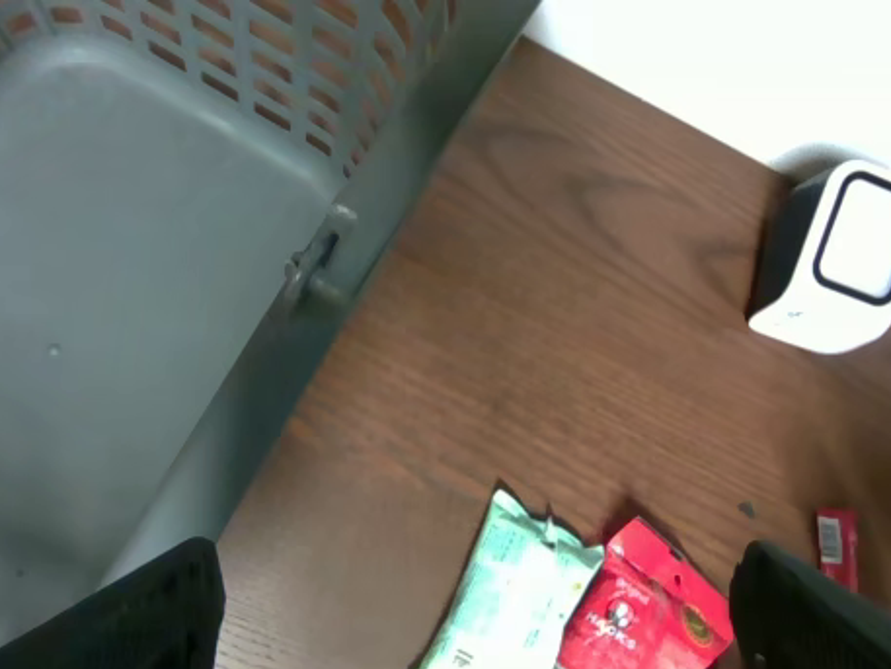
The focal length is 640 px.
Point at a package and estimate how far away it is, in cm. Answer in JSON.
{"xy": [531, 568], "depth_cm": 39.9}
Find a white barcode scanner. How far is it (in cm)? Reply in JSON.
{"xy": [847, 225], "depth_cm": 44.3}
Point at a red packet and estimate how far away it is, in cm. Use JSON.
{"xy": [839, 519], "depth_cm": 48.4}
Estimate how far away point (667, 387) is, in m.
0.473
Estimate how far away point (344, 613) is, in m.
0.393
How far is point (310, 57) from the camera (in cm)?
32.8
